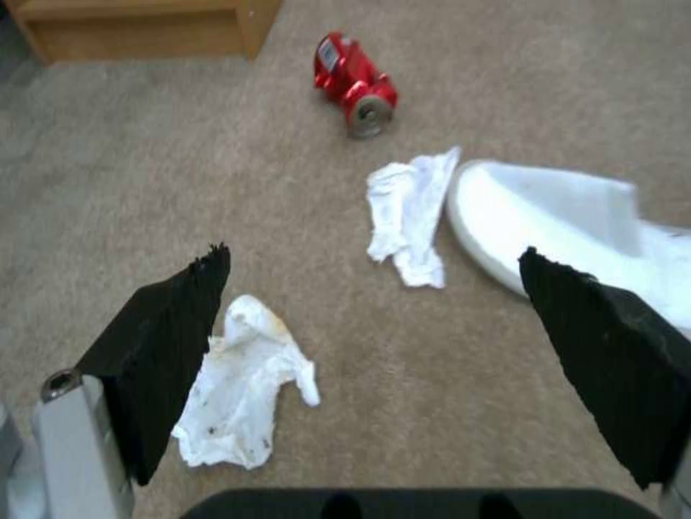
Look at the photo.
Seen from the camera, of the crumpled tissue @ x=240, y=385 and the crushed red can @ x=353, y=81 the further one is the crushed red can.
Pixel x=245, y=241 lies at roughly 36.0 cm from the camera.
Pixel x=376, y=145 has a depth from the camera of 41.0 cm.
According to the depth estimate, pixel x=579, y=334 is 9.5 cm from the camera.
